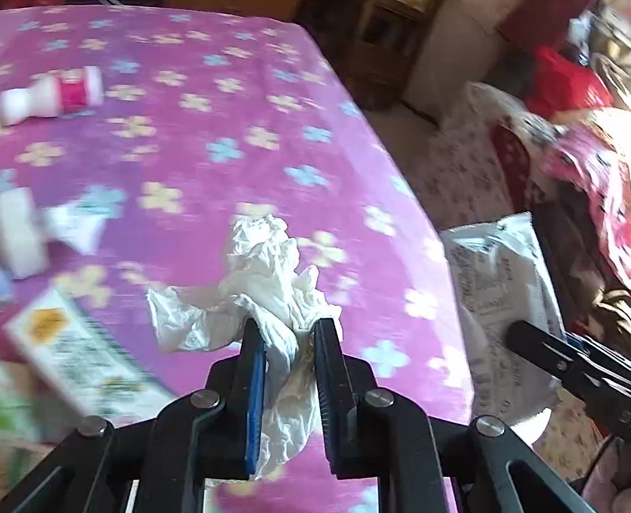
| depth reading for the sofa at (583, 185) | 62 cm. |
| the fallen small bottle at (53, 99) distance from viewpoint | 27 cm. |
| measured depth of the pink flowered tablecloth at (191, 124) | 38 cm. |
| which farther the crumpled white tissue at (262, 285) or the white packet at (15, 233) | The white packet. |
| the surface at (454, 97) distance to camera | 159 cm. |
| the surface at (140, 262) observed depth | 26 cm. |
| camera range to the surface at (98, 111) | 33 cm. |
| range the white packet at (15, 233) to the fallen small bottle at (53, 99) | 18 cm. |
